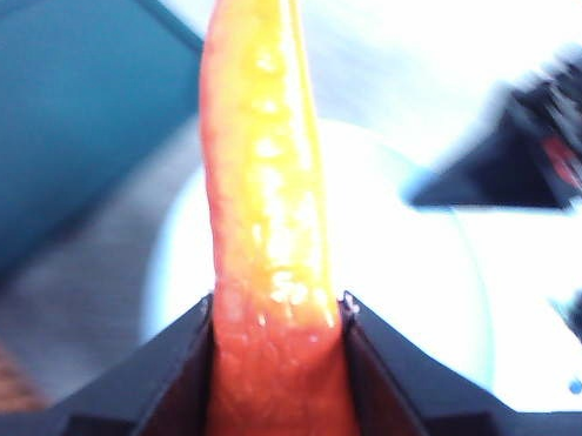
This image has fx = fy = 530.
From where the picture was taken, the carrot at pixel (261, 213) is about 11.3 cm away.
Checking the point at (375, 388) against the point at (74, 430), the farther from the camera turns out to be the point at (375, 388).
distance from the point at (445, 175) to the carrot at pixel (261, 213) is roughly 19.7 cm
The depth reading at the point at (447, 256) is 38.7 cm.
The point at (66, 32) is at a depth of 38.6 cm.
